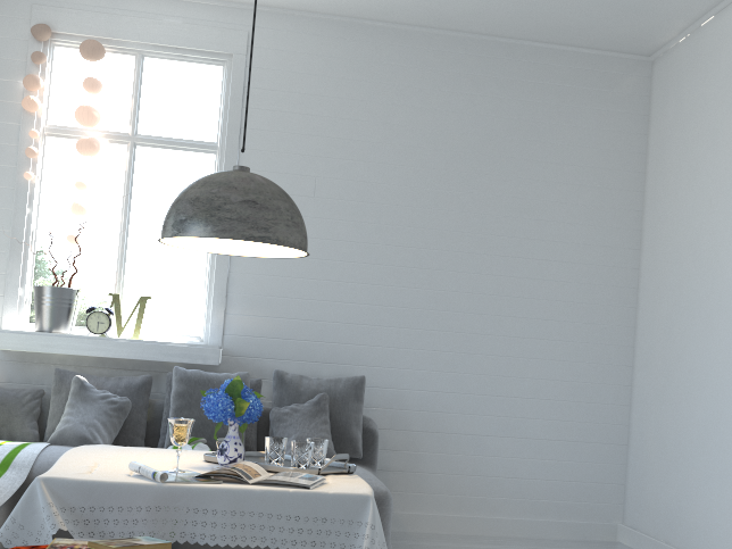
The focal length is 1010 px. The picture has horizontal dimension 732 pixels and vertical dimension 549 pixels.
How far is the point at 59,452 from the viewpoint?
5.91 m

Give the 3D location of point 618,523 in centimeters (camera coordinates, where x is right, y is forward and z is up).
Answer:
(189, 737, -186)

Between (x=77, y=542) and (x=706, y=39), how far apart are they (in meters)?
5.44

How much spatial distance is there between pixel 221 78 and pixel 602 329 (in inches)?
132

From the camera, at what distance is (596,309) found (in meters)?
7.50

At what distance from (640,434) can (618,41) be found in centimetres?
289

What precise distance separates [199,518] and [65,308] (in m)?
3.84

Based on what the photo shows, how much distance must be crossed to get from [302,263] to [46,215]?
5.93ft

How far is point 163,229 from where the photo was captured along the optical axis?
397 cm

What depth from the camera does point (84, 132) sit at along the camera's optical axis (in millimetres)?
7231

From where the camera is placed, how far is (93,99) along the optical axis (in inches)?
287

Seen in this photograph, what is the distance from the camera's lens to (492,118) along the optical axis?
7529mm

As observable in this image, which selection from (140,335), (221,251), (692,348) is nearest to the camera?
(221,251)

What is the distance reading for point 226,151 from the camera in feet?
23.8

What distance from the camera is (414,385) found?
23.9ft

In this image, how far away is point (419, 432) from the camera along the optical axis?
7.27 m

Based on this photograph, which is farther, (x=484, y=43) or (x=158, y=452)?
(x=484, y=43)

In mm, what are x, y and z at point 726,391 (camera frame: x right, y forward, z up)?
(2174, 5943, -704)

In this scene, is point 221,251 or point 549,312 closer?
point 221,251

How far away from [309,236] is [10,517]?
416 centimetres

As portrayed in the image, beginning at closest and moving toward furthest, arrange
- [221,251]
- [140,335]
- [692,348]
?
[221,251] < [692,348] < [140,335]

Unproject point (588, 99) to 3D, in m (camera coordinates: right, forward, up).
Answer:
(1.69, 7.63, 1.32)

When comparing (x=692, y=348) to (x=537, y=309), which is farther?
(x=537, y=309)
